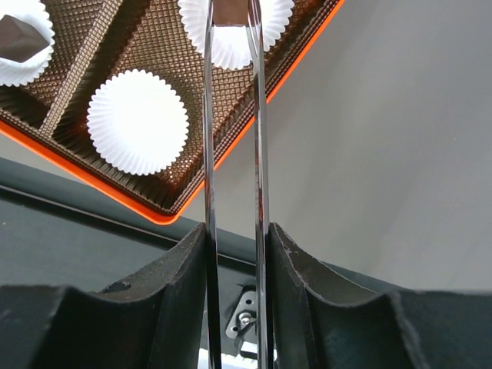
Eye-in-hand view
> How far away from the fingertips is the brown chocolate at (21, 41)? [cm]
19.2 centimeters
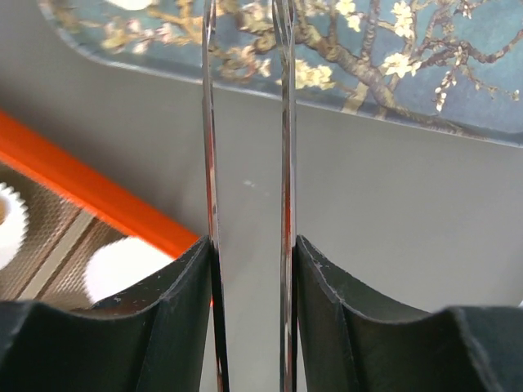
> How far away from the fingertips is the blossom-print tray at (431, 64)? [cm]
23.4 centimeters
